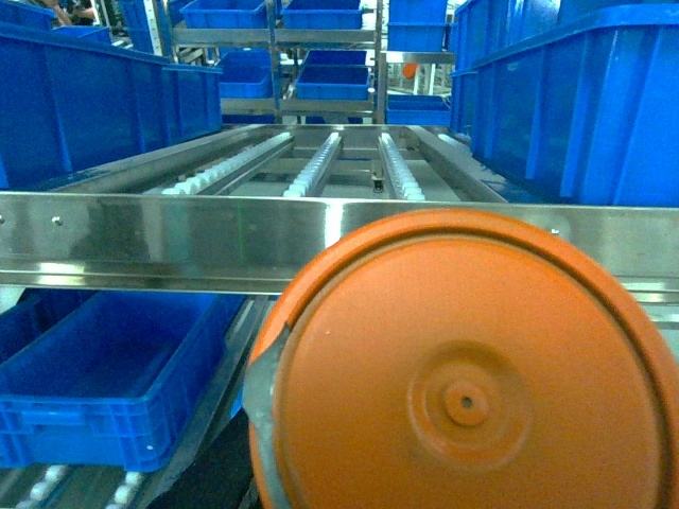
From the camera's point of view, which is nearer: the surface at column 158, row 393 or the surface at column 462, row 40? Tell me briefly. Answer: Closer: the surface at column 158, row 393
Need depth of the orange cap at column 467, row 370 from the camera. No need to be exact. Tell me briefly. Answer: Approximately 76 millimeters.
Of the surface at column 76, row 479 and the surface at column 340, row 244, which is a longer way from the camera? Tell me briefly. Answer: Farther: the surface at column 76, row 479
Estimate the camera's range to the surface at column 77, row 211. No need to be exact. Tell me briefly. Answer: About 399 millimeters from the camera.
How far away does the surface at column 16, row 413 sit from the point where this was shot? No need to be exact. Tell me briefly. Answer: Its depth is about 717 millimeters.
